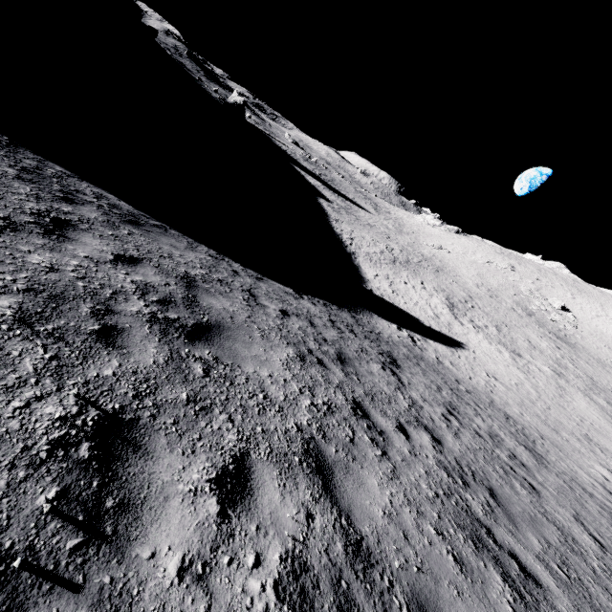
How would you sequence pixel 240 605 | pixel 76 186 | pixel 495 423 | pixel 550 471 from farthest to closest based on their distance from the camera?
pixel 495 423 → pixel 550 471 → pixel 76 186 → pixel 240 605

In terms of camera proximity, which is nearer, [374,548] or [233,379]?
[374,548]

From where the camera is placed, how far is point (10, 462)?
179 cm

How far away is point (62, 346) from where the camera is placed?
2.74m

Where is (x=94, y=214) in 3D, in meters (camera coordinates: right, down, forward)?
(-4.14, -1.78, 5.98)

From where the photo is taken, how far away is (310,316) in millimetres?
9977

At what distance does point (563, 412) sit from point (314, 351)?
1989 centimetres

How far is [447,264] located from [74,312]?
5666cm

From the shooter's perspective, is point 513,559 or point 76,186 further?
point 76,186

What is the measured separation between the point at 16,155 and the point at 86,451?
695cm

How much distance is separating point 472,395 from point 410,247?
42.3 m

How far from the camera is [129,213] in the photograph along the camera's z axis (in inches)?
294

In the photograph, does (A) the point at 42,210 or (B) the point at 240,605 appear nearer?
(B) the point at 240,605

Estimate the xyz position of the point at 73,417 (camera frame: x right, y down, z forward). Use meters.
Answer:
(-1.71, 0.82, 2.25)

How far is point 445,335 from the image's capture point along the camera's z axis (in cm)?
2367

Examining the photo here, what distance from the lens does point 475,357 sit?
2186cm

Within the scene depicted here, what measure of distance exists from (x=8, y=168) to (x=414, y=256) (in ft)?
147

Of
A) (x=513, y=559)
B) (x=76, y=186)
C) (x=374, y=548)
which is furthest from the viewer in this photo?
(x=76, y=186)

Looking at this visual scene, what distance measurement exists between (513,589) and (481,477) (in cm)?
271

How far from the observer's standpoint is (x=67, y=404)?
7.56ft

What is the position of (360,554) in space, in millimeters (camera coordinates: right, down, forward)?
(483, 2178, 2686)

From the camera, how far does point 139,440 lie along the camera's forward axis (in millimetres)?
2422

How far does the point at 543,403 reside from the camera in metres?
18.5
